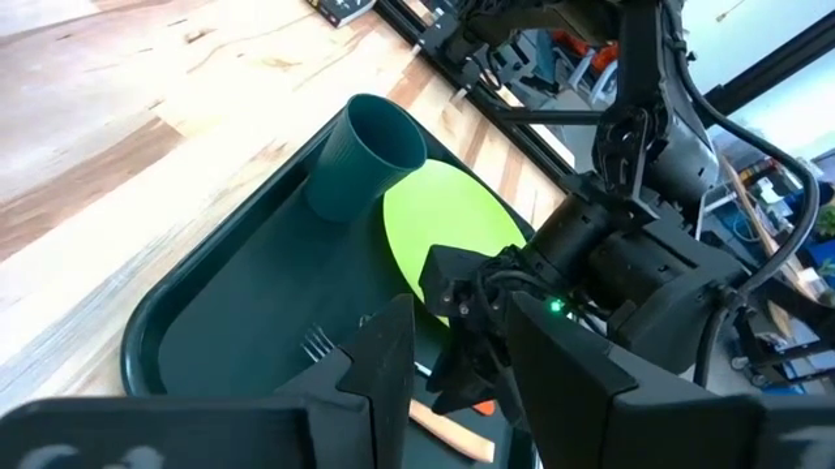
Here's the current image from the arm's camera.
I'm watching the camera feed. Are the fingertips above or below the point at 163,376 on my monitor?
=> Above.
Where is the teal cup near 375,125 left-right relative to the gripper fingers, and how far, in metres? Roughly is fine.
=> left 0.05
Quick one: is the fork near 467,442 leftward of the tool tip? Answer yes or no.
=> No.
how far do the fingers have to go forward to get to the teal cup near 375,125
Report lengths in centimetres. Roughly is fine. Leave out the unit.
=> 30
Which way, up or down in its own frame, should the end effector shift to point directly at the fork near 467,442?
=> down
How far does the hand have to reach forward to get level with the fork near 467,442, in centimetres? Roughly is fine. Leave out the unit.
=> 20
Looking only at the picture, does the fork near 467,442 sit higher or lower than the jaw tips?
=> Lower.
